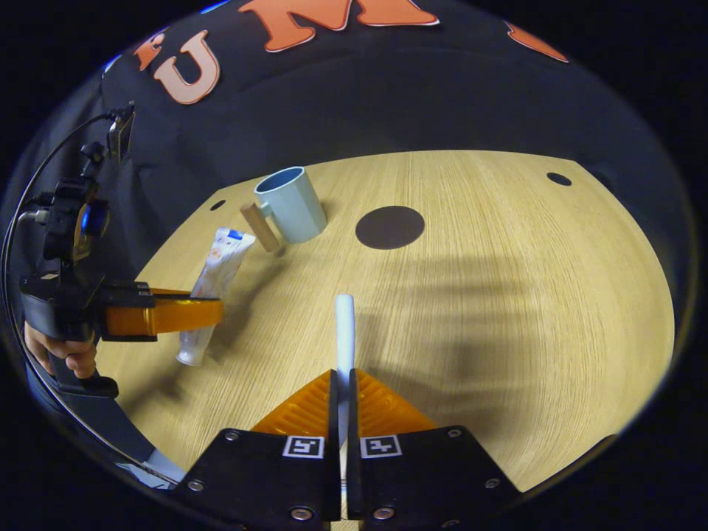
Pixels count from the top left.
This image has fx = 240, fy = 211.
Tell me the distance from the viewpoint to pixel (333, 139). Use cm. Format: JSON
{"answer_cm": 46.9}
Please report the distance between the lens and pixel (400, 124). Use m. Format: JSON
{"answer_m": 0.406}
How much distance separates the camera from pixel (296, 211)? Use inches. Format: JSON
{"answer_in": 12.5}
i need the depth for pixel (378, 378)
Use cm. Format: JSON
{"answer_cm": 19.2}
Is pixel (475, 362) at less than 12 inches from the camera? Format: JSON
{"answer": true}
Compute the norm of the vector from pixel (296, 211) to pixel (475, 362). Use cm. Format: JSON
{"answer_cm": 30.1}
